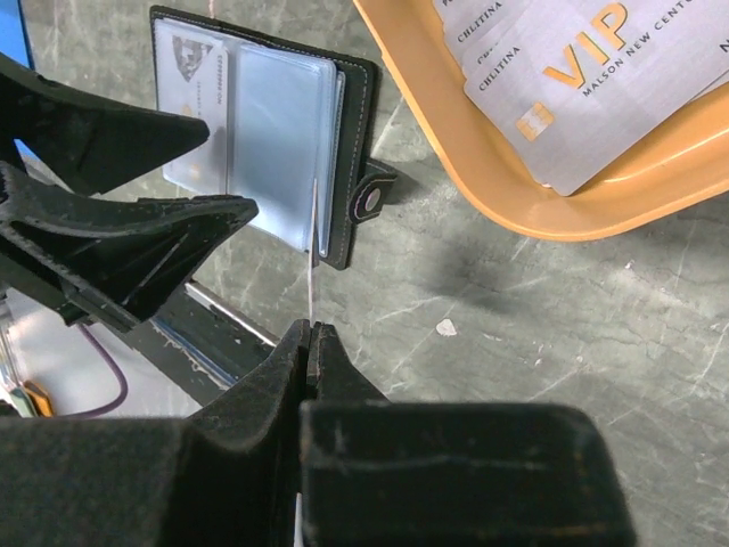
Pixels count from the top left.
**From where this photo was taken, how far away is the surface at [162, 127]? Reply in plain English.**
The range from the camera to the surface at [162, 127] is 24.3 centimeters.

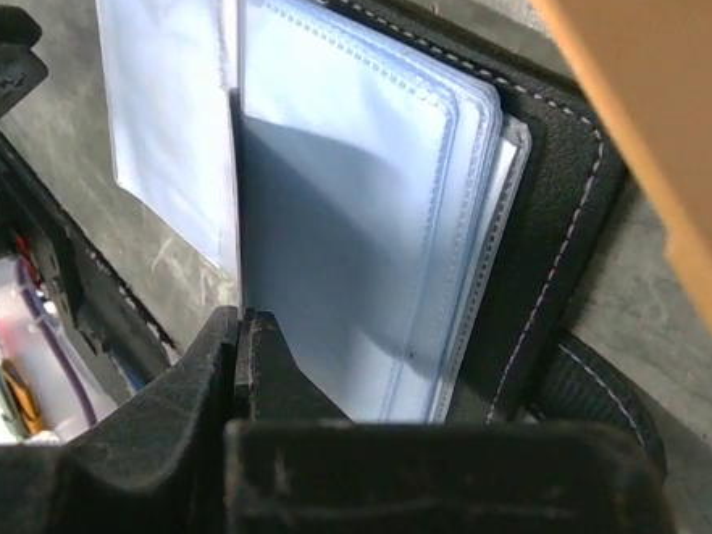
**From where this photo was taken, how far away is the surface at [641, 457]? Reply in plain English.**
The range from the camera to the surface at [641, 457] is 3.6 centimeters.

